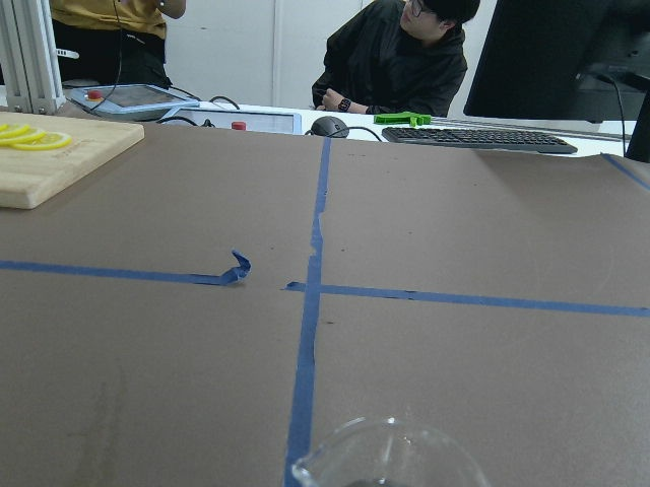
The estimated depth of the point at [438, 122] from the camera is 50.8 in.
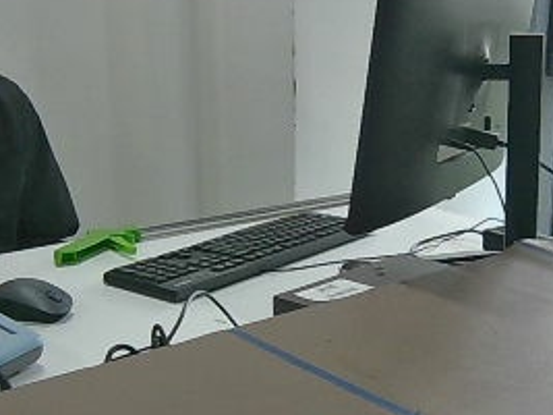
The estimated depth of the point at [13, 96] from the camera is 66.3 in.
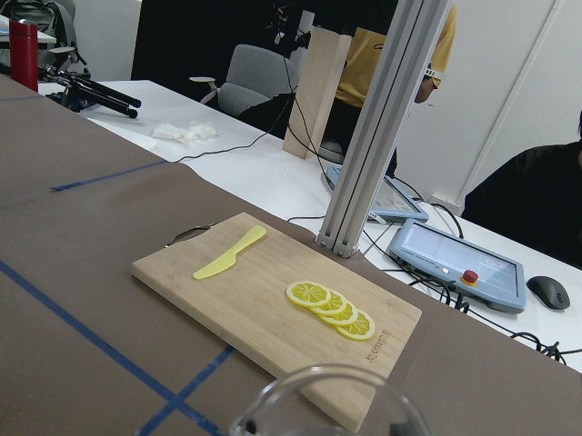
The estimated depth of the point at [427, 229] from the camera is 42.7 in.
